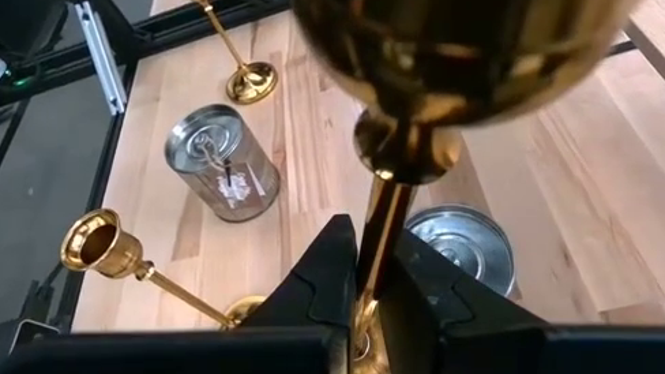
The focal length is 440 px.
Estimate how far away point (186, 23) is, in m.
0.66
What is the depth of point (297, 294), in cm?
6.7
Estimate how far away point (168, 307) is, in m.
0.40
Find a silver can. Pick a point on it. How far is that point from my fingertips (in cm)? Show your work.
Where the fingertips would meet: pixel (371, 235), depth ≈ 10.9 cm
Silver can: pixel (214, 154), depth ≈ 37.3 cm
Forward = object depth − fingertip depth = 37.3 − 10.9 = 26.4 cm
Right of the fingertips ≈ -10.7 cm
Down from the fingertips ≈ -2.3 cm
Straight-line distance = √(forward² + right² + down²) = √(26.4² + (-10.7)² + (-2.3)²) = 28.6 cm
